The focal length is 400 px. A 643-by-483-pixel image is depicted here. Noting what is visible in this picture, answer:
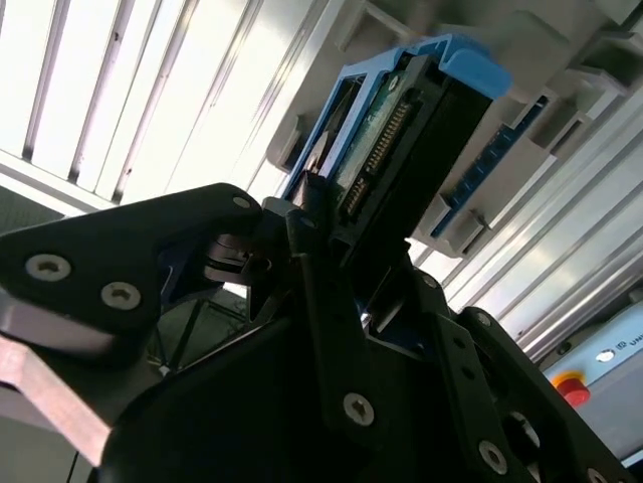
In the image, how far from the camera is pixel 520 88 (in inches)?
6.92

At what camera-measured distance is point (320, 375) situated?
0.068 m

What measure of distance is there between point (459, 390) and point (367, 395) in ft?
0.076

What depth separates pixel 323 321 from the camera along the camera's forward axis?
0.080 metres

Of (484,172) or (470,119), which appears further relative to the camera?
(484,172)

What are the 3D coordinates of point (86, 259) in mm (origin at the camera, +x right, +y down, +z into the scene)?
(-42, 3, 71)

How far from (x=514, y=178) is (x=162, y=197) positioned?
326 millimetres

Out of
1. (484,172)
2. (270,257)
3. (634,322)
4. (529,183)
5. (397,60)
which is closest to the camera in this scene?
(270,257)

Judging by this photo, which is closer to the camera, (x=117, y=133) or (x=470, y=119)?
(x=470, y=119)

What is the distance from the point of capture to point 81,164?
0.352 m

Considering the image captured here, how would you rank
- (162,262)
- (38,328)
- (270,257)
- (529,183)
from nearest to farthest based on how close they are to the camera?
1. (38,328)
2. (162,262)
3. (270,257)
4. (529,183)

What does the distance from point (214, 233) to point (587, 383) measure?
47.7 centimetres

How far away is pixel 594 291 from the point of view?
0.413 metres

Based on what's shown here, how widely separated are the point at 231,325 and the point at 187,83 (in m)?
1.302

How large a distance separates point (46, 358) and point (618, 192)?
43.5 centimetres

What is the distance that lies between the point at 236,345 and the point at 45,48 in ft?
1.126

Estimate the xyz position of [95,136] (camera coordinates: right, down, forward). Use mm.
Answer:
(-191, -88, 338)

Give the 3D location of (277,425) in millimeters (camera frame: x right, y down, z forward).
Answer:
(-7, 30, 64)

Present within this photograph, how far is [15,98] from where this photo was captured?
322mm

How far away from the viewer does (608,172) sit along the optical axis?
347 mm

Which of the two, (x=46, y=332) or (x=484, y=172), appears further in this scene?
(x=484, y=172)

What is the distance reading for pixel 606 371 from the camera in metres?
0.416

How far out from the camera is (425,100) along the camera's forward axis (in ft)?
0.344
